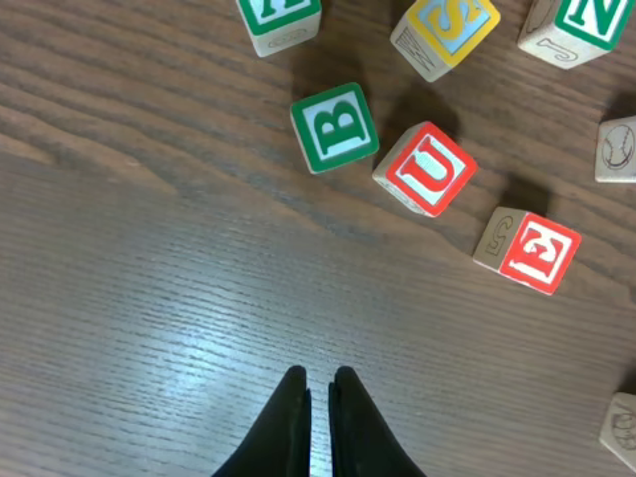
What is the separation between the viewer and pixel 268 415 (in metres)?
0.071

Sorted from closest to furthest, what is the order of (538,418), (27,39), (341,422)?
(341,422) → (27,39) → (538,418)

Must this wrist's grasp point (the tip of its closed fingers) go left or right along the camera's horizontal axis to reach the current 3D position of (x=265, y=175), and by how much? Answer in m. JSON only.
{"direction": "left", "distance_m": 0.024}

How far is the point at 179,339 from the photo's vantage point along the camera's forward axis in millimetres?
217

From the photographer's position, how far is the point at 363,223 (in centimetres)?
21.4

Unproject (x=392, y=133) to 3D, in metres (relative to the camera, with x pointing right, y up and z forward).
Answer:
(0.036, 0.051, 0.209)

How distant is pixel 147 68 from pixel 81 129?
4.2 cm

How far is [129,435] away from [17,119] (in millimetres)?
165

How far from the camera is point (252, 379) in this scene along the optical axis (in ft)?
0.729

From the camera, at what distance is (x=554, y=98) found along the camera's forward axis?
21.1 centimetres

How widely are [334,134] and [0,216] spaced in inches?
6.47

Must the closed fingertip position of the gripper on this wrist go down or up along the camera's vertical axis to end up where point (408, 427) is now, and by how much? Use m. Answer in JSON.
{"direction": "down", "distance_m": 0.068}

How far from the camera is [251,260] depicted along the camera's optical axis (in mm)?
214

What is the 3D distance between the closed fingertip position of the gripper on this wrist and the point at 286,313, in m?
0.124

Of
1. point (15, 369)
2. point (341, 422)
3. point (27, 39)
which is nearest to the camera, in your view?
point (341, 422)

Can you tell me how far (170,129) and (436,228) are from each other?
0.454 feet

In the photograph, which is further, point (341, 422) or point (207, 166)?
point (207, 166)

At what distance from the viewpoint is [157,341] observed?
21.7 cm

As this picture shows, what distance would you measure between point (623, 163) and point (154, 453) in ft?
0.896

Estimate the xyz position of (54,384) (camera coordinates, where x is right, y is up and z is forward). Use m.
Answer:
(-0.134, -0.075, 0.217)

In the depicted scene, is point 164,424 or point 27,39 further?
point 164,424

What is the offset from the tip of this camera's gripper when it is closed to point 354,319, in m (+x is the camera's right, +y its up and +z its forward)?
(0.020, -0.008, 0.126)

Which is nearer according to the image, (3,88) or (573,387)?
(3,88)

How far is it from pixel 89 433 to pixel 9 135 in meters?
0.153

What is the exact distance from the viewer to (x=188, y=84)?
0.201 metres

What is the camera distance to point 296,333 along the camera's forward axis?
0.723ft

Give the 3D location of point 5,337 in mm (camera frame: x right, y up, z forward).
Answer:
(-156, -49, 212)
